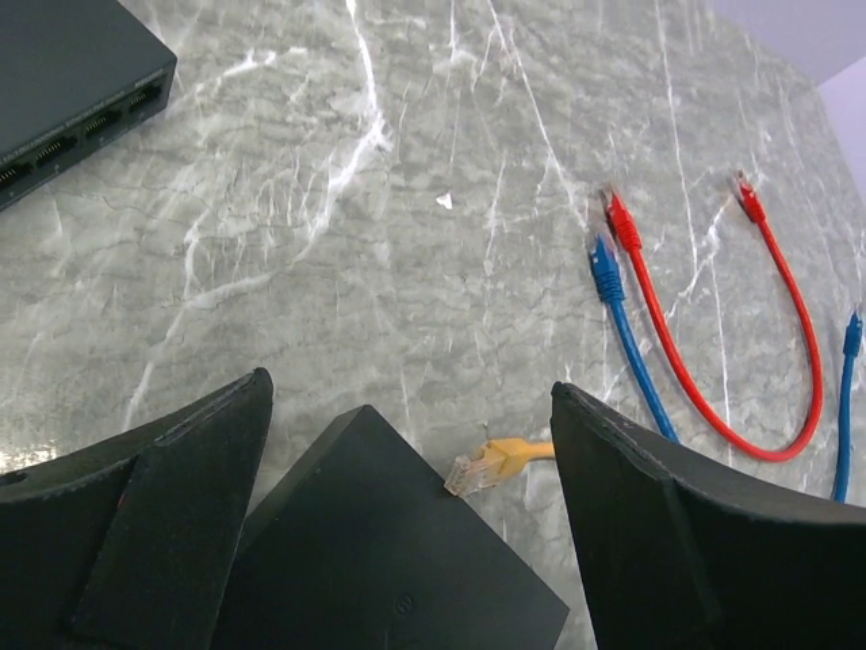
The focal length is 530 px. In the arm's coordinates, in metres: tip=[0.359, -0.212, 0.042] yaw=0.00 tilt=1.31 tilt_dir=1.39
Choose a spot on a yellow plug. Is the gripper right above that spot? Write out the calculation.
Yellow plug: at (501, 459)
Spot straight below the gripper: (346, 416)
Error right in the picture: about 0.045 m
Error up in the picture: about -0.014 m
Picture right, in the arm's axes = (cos(yaw), sin(yaw)) = (cos(0.00), sin(0.00)) = (1.000, 0.000)
Picture up, in the arm's axes = (-sin(yaw), cos(yaw)) = (0.000, 1.000)
Move = error right * picture right + error up * picture up = 0.045 * (1.000, 0.000) + (-0.014) * (0.000, 1.000) = (0.045, -0.014) m
Goal = tip + move = (0.359, -0.212) + (0.045, -0.014) = (0.404, -0.226) m
Length of the move = sqrt(0.045^2 + (-0.014)^2) = 0.047 m
Lined up (within 0.02 m)? 0.047 >= 0.02, so no
